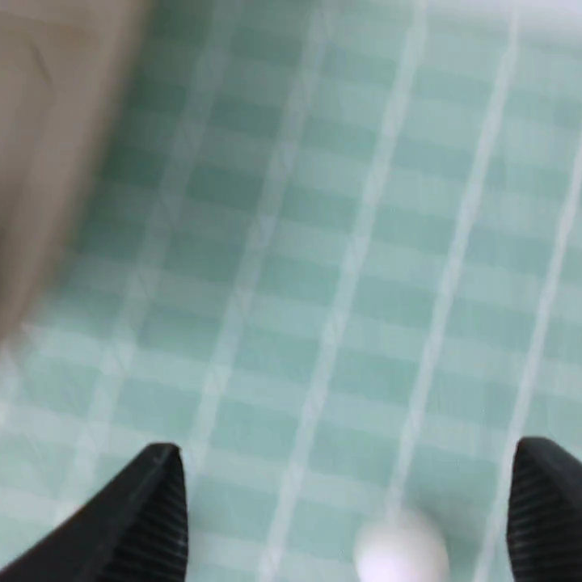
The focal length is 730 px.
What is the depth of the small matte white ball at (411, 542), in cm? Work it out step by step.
Real span ≈ 4.3 cm
Edges: (355, 542), (446, 542)
Span in pixels = 446 - 355 = 91 px
Distance = focal length * real span / span in pixels = 730 * 4.3 / 91 = 34.5 cm
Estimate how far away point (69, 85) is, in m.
0.38
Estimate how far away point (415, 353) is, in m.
0.36
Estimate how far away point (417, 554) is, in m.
0.34
